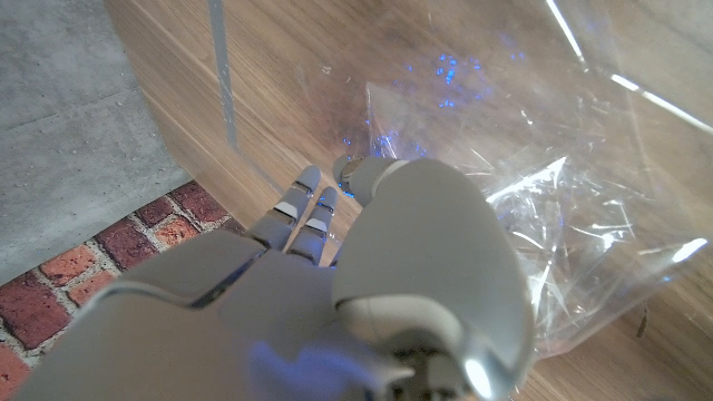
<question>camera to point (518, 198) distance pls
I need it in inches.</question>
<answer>5.6</answer>
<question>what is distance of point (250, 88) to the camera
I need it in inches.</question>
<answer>9.5</answer>
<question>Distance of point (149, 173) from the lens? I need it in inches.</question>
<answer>21.7</answer>
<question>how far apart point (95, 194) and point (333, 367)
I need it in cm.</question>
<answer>67.4</answer>
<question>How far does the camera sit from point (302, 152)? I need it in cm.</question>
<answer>25.2</answer>
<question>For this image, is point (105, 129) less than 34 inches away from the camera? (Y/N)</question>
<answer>Y</answer>
